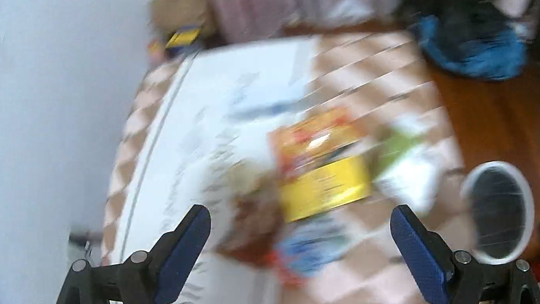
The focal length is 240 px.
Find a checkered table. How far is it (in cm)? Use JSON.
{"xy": [356, 285], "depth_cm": 22.7}
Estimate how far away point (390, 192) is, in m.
0.273
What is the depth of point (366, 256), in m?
0.241
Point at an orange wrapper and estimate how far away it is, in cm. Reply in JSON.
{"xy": [316, 136], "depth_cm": 30.4}
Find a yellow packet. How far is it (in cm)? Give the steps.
Pixel: (324, 187)
Opposite edges: (281, 204), (368, 172)
Apparent size = sqrt((368 - 281)**2 + (204 - 172)**2) = 93 px
True size ~ 11.3 cm
Depth = focal length * true size / apparent size = 240 * 11.3 / 93 = 29.2 cm
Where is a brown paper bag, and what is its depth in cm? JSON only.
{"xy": [180, 9], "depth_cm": 85.5}
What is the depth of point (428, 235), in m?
0.078
